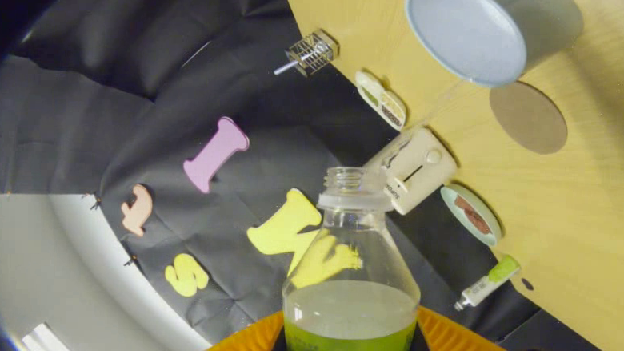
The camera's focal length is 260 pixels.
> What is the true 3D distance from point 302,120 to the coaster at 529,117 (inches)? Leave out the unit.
25.7
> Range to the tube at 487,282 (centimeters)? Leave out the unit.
49.4
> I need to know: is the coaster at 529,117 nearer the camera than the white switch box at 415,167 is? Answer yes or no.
Yes
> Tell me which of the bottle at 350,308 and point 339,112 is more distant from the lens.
point 339,112
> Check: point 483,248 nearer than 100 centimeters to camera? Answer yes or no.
Yes
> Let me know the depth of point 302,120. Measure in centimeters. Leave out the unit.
79.0
